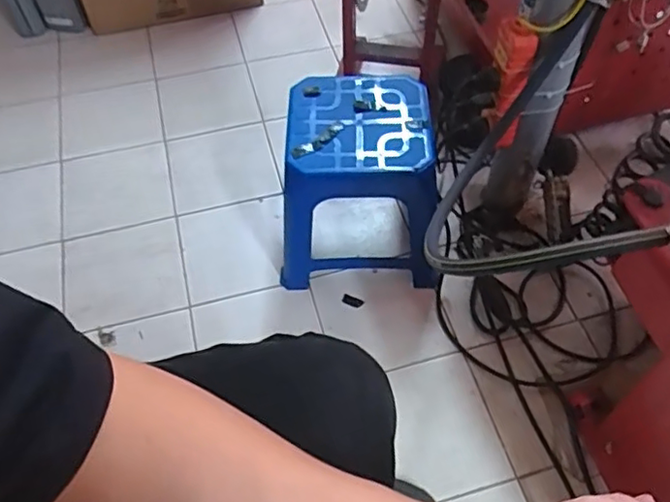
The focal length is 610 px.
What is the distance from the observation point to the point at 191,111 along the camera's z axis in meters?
1.318

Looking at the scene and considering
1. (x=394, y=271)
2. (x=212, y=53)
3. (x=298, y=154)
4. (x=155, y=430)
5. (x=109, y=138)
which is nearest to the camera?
(x=155, y=430)

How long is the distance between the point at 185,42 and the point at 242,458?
53.88 inches

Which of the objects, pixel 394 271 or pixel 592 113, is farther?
pixel 592 113

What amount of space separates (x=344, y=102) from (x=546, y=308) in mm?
471

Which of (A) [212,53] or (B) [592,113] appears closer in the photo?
(B) [592,113]

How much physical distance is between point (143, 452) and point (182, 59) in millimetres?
1313

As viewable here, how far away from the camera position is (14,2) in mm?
1487

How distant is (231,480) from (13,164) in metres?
1.200

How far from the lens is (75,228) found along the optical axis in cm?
113.6

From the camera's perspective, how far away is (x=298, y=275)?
1.036m

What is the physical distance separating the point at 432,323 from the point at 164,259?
0.489 metres

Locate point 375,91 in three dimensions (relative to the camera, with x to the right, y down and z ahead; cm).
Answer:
(6.4, -24.9, 95.0)

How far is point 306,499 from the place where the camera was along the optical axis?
0.909 feet

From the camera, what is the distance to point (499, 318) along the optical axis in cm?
98.0

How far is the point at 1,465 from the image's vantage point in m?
0.242

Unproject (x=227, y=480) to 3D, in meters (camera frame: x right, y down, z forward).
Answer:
(-0.047, 0.101, 0.270)

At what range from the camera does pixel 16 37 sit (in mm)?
1532

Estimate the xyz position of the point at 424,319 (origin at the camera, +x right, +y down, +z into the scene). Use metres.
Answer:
(0.148, 0.113, 1.000)

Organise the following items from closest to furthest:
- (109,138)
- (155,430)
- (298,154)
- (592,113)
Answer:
(155,430) < (298,154) < (592,113) < (109,138)

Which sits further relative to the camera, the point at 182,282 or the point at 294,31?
the point at 294,31

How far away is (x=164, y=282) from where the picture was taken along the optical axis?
108.3cm

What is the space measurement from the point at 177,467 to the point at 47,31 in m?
1.543
